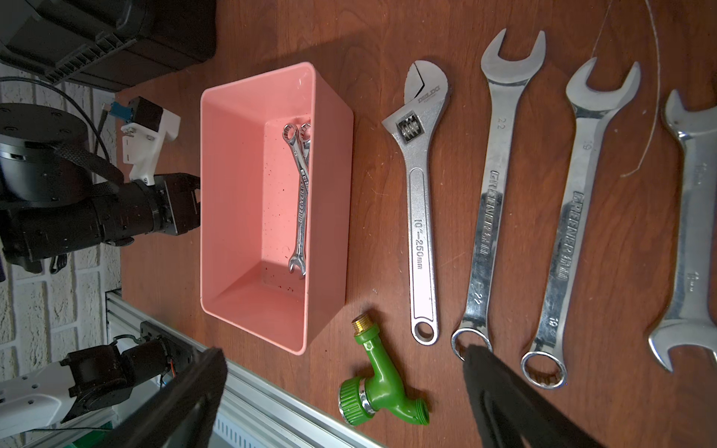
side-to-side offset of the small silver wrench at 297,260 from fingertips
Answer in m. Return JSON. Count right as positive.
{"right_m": -0.068}

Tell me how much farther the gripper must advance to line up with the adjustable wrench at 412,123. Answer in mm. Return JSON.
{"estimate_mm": 180}

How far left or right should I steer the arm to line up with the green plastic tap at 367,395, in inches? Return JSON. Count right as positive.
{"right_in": 0.7}

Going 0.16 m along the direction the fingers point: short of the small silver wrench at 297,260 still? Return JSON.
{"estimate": true}

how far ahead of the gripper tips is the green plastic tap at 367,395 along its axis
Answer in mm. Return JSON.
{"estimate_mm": 89}

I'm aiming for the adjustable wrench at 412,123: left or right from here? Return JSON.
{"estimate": "right"}

